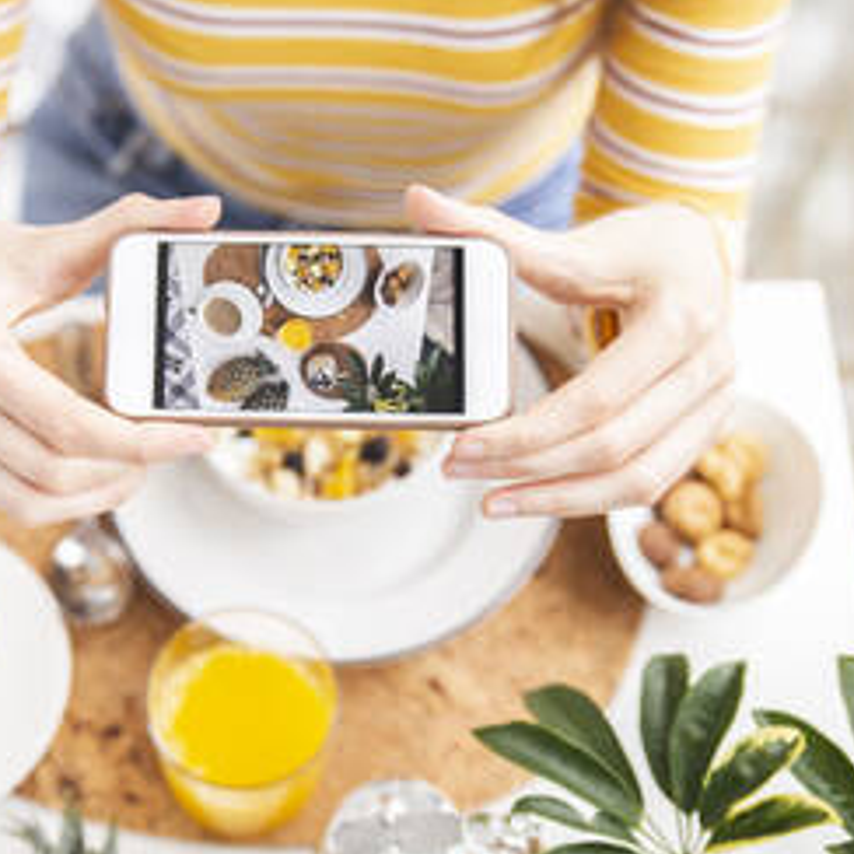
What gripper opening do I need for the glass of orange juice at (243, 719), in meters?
approx. 0.07 meters

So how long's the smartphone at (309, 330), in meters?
approx. 0.14 meters

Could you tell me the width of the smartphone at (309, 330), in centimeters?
approx. 7 centimeters

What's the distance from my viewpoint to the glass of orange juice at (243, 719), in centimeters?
approx. 87 centimeters

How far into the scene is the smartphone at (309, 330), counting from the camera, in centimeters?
approx. 77 centimeters

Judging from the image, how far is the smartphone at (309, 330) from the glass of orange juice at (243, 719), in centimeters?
approx. 18 centimeters

